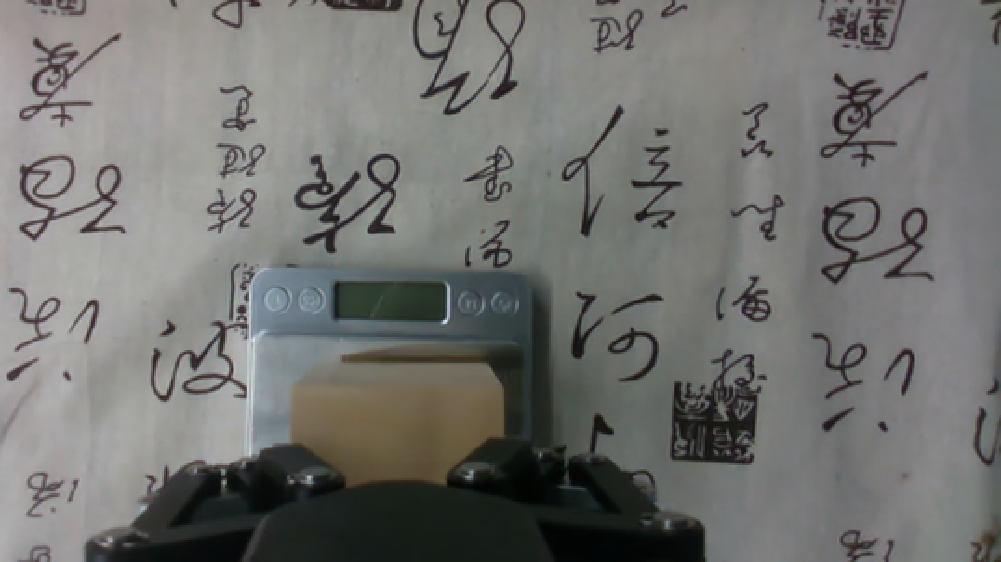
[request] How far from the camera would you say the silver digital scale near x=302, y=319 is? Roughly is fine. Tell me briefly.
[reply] Around 12 inches.
